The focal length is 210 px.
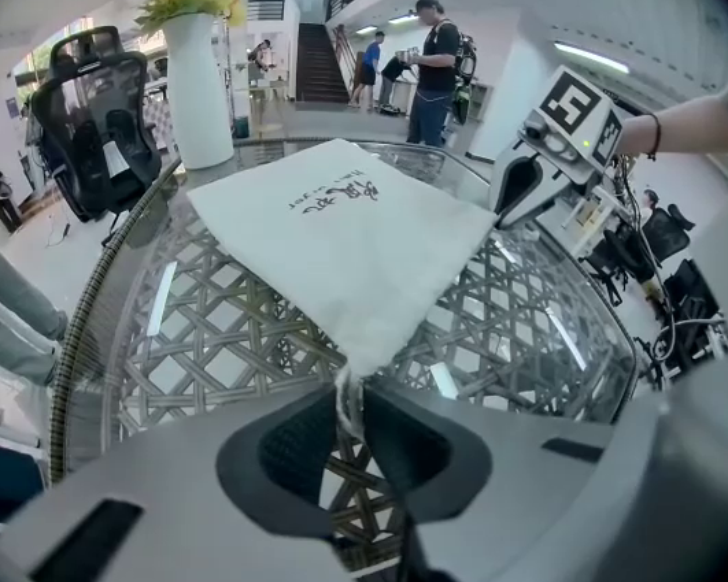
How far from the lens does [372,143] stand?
41.4cm

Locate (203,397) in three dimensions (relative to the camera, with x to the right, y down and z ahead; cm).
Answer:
(-9.5, 6.6, 9.6)

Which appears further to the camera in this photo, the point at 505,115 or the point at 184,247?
the point at 505,115

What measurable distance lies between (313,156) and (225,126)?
164 mm

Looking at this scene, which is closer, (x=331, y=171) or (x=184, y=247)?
(x=184, y=247)

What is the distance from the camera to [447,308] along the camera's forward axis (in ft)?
0.551

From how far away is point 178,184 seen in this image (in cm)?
21.3

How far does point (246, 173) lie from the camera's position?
0.729 feet

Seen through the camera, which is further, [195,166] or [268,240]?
[195,166]

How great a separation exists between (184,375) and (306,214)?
0.559 ft

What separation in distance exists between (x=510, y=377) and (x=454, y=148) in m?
4.065

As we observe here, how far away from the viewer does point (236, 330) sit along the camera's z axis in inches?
5.02

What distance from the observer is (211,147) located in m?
0.227

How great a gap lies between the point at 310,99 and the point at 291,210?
5.721 m

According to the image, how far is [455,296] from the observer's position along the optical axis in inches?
7.04

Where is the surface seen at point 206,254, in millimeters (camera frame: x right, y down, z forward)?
(-148, -34, 161)

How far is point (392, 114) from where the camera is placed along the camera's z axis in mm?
3299

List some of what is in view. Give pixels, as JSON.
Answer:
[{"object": "bag", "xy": [339, 241]}, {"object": "drawstring", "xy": [348, 400]}, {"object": "black office chair", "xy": [92, 112]}]
